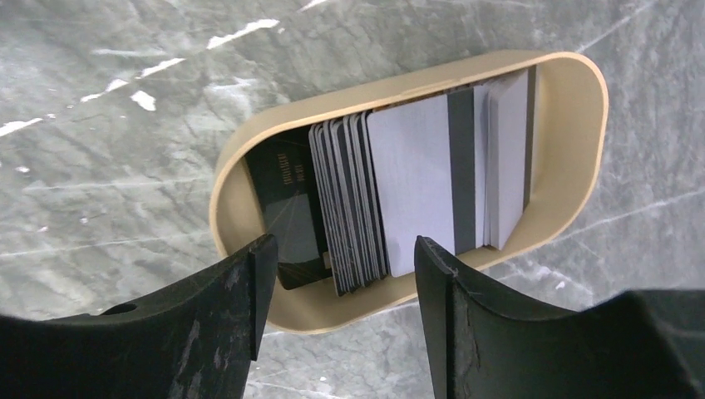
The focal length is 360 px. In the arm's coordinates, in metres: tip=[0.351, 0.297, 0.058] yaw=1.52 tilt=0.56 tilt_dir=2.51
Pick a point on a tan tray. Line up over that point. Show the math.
Tan tray: at (307, 311)
Spot straight below the gripper: (337, 229)
Gap right in the image ~ -0.016 m
Gap up in the image ~ -0.044 m
Image right, in the arm's axes = (cos(yaw), sin(yaw)) = (cos(1.52), sin(1.52)) = (0.051, 0.999)
Image up, in the arm's axes = (-sin(yaw), cos(yaw)) = (-0.999, 0.051)
Move = gap right * image right + gap up * image up = -0.016 * (0.051, 0.999) + (-0.044) * (-0.999, 0.051) = (0.043, -0.018) m
New position = tip + move = (0.351, 0.297) + (0.043, -0.018) = (0.394, 0.279) m
Distance to move = sqrt(0.043**2 + (-0.018)**2) = 0.047 m
Lined up to begin with (within 0.02 m)? 0.047 >= 0.02, so no
